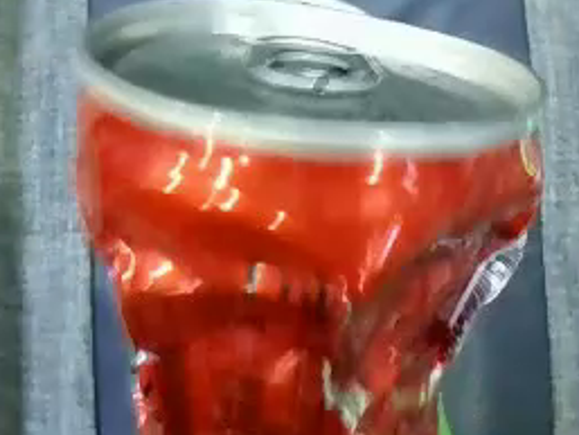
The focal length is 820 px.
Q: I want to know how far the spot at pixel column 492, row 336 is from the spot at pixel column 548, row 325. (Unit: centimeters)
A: 2.1 cm
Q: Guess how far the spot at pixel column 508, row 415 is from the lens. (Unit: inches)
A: 10.7 in
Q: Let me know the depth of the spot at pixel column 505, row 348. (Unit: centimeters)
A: 27.3 cm
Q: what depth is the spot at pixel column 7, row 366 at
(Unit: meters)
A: 0.258 m
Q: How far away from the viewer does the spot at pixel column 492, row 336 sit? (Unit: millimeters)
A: 274 mm
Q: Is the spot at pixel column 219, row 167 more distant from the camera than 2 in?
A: yes
